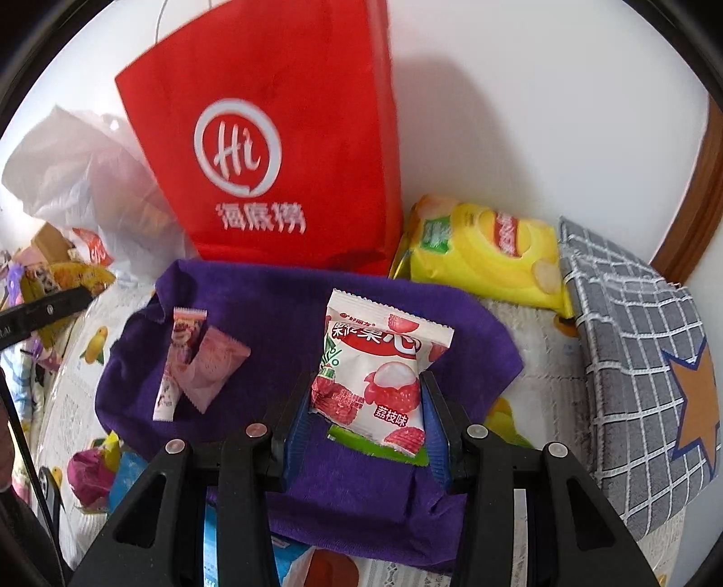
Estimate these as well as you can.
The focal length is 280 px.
Prompt: how far away is point (391, 179) from point (276, 362)
In inches, please.
Response: distance from point (276, 362) to point (391, 179) is roughly 7.0 inches

Prompt: quick q: point (391, 179) farther from cam than point (255, 141)? (yes/no)
Response: Yes.

Prompt: Report the depth value at point (493, 136). In inches, please.
Response: The estimated depth of point (493, 136) from the camera is 9.1 inches.

Prompt: Which is further off, point (255, 404) or point (251, 114)?
Response: Between point (255, 404) and point (251, 114), the object deeper in the scene is point (255, 404).

Prompt: How far is point (493, 136) from point (255, 141), in inches?
Response: The direct distance between point (493, 136) and point (255, 141) works out to 9.1 inches.

Prompt: depth from camera for point (227, 366)
In inches, please.
Response: From where the picture was taken, point (227, 366) is about 8.3 inches away.

